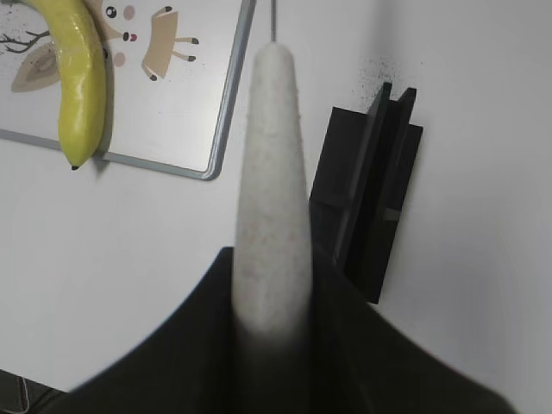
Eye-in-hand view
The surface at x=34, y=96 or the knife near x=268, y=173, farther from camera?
the surface at x=34, y=96
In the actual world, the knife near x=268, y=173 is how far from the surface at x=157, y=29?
13.2 inches
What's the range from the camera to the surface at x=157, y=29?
15.1 inches
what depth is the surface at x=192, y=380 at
2.4 inches
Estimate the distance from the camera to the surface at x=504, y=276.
13.9 inches
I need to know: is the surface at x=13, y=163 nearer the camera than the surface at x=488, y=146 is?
no
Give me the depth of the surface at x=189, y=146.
15.1 inches
